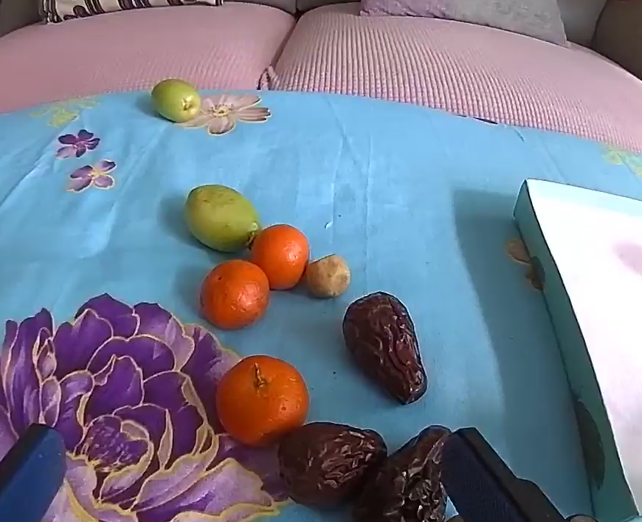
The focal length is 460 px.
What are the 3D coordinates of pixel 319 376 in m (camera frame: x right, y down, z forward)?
(0.000, 0.054, 0.210)

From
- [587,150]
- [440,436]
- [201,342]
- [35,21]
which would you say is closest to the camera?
[440,436]

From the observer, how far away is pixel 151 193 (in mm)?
304

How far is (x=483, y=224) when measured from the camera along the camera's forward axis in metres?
0.31

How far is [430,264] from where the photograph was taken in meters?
0.27

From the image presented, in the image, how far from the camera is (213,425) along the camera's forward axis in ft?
0.61

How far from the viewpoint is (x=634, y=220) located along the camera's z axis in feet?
1.01

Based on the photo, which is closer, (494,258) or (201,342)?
(201,342)

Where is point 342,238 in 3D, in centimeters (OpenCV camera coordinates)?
(1.3, -1.4, 28.7)

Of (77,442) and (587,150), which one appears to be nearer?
(77,442)

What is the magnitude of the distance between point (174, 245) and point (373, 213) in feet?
0.44

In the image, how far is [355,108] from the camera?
1.369ft

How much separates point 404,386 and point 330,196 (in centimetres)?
16.0

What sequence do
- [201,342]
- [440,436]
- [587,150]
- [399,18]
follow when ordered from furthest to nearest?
[399,18]
[587,150]
[201,342]
[440,436]

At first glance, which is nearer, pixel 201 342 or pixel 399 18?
pixel 201 342

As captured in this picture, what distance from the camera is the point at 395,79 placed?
19.85 inches

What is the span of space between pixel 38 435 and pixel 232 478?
0.343 ft

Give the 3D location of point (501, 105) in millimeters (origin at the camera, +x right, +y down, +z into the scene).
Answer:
(220, -185, 491)

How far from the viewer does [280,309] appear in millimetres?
239

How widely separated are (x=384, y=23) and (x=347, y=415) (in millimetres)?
654

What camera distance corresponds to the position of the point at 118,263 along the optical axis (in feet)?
0.83

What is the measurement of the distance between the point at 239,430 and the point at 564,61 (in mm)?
755

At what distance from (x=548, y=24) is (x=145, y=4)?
76.3 cm
